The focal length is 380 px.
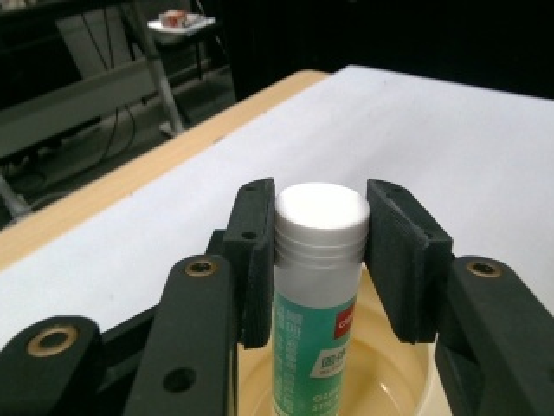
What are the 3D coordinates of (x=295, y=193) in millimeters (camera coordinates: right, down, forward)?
(6, -4, 112)

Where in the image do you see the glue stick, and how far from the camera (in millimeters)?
(314, 286), 102 millimeters

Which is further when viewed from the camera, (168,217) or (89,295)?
(168,217)

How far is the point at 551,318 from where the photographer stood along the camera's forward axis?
0.059 m

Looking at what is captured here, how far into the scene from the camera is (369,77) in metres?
0.542

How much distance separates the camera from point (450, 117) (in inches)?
16.86

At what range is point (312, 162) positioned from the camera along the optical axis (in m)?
0.395

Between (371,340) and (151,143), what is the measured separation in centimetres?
169.8

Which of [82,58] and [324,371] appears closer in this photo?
[324,371]

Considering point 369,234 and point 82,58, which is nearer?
point 369,234

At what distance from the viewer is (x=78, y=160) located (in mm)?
1716

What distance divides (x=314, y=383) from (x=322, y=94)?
1.478 feet

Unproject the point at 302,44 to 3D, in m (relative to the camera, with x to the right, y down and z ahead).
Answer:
(0.087, -0.555, 1.263)

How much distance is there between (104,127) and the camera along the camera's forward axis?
1933 mm

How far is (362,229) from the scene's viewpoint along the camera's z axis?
0.099 metres

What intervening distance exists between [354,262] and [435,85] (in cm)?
47.5

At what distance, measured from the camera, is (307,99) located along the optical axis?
0.511m

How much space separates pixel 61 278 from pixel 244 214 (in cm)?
28.6
